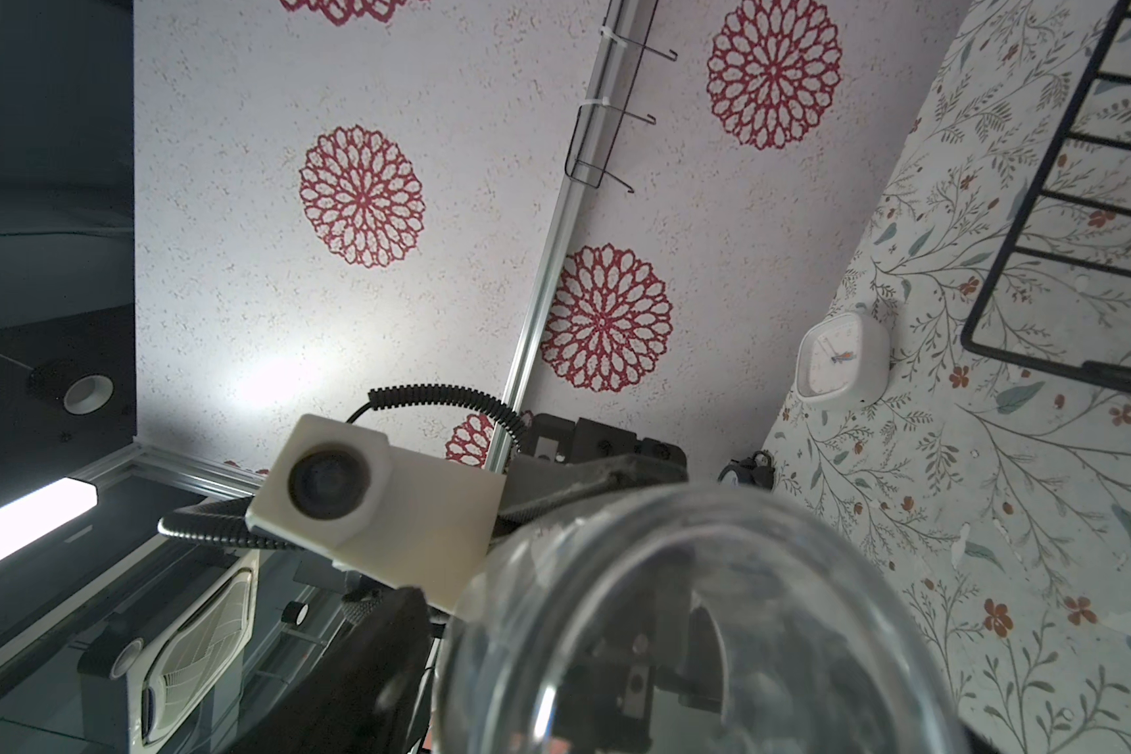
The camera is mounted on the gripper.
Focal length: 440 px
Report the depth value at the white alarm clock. approx. 456 millimeters
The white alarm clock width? approx. 95 millimeters
